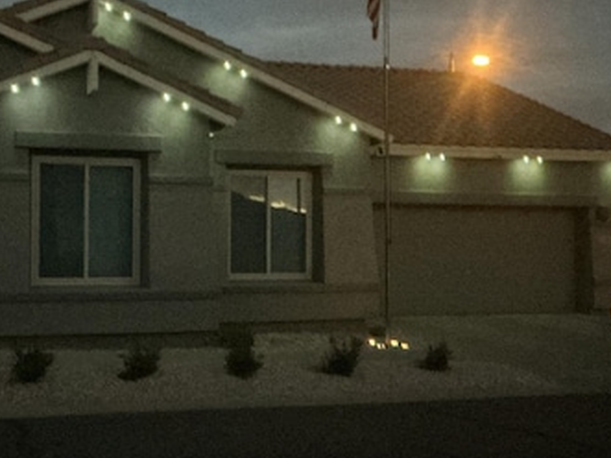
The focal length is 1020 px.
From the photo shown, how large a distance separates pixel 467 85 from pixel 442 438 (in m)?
15.9

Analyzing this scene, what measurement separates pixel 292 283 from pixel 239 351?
4.38 metres

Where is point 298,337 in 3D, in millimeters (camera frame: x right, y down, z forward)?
(-120, 1702, 16112)

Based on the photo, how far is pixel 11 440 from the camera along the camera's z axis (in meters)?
8.95

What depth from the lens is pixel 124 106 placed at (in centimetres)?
1485

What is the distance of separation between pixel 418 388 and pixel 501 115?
10988 millimetres

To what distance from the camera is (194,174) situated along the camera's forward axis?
598 inches

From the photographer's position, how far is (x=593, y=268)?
20997 mm

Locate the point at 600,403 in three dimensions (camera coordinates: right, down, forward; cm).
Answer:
(338, 201, 1204)

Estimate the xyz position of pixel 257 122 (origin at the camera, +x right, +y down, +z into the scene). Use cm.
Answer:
(-81, -178, 1709)

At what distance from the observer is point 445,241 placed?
20.2 m

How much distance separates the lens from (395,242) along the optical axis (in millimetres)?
19828

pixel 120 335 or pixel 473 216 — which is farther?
pixel 473 216

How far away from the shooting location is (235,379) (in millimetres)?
12493

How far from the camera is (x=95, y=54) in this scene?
1438 cm

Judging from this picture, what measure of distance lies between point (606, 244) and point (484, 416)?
1131 centimetres

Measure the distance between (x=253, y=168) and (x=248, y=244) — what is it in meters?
1.28

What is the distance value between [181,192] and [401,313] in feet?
21.0

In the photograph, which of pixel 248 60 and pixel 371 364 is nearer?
pixel 371 364

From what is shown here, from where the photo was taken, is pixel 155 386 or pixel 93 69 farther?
pixel 93 69

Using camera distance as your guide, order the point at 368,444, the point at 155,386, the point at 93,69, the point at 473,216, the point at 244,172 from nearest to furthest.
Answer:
the point at 368,444
the point at 155,386
the point at 93,69
the point at 244,172
the point at 473,216

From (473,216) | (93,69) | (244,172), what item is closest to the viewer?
(93,69)

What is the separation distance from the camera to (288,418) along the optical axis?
1047 centimetres
